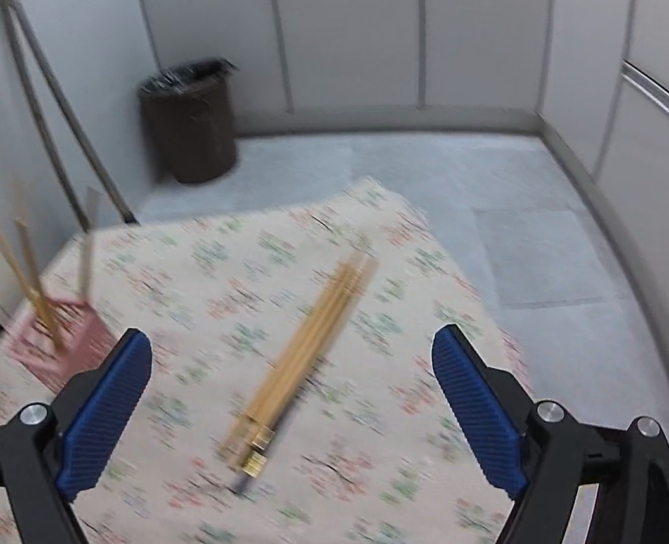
### For this image, determine the depth of the spot at pixel (x=377, y=87).
(1) 4368 millimetres (2) 1056 millimetres (3) 519 millimetres (4) 2148 millimetres
(2) 1056 millimetres

### If I drew a straight line from the spot at pixel (x=377, y=87) to the spot at pixel (x=501, y=496), how long would it be?
(1) 1078 millimetres (2) 1619 millimetres (3) 2434 millimetres
(1) 1078 millimetres

### distance camera the spot at pixel (x=325, y=42)
(1) 953 millimetres (2) 1520 millimetres
(1) 953 millimetres

### Work out how far the spot at pixel (x=190, y=247) is from the spot at pixel (x=254, y=144).
(1) 2445 millimetres (2) 807 millimetres (3) 1405 millimetres (4) 464 millimetres
(2) 807 millimetres

